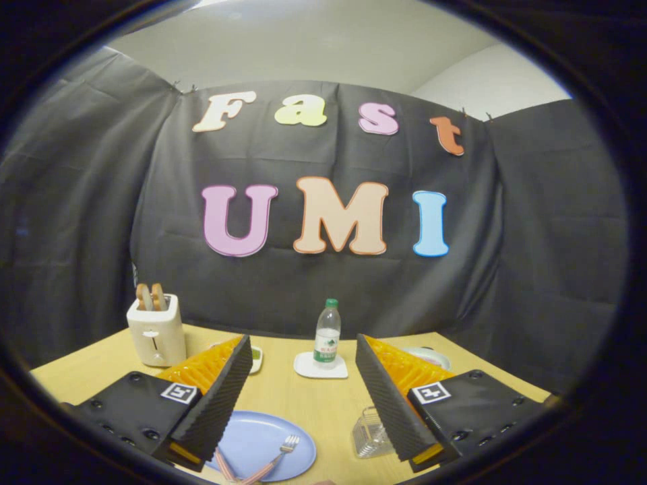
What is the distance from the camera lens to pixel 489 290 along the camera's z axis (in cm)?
81.9

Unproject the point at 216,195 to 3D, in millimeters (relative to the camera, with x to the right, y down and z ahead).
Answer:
(-404, -213, 756)

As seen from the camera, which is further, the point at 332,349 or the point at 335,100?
the point at 335,100

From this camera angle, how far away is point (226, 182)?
76.3 cm

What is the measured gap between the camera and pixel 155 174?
73.0cm

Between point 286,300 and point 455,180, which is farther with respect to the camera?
point 455,180

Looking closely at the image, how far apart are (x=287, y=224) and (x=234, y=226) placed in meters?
0.20

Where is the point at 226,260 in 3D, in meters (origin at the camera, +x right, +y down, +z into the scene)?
(-0.351, 0.073, 0.748)

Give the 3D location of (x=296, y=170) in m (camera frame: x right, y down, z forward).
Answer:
(-0.097, -0.314, 0.788)

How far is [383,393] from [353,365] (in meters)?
0.55

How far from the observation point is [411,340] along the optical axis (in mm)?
687

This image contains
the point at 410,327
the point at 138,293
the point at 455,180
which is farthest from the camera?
the point at 455,180

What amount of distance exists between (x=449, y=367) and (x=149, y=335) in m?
0.78

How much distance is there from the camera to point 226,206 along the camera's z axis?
0.76 meters

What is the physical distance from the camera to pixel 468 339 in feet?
2.57

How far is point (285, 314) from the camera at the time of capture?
0.76 metres

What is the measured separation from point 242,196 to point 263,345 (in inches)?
23.75

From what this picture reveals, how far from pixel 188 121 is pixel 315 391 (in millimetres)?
1275

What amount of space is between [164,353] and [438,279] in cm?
96.5

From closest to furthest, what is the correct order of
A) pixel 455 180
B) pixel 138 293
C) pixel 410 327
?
1. pixel 138 293
2. pixel 410 327
3. pixel 455 180

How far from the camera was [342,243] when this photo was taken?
0.79m

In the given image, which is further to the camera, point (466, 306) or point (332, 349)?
point (466, 306)

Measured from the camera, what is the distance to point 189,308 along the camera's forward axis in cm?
72.2
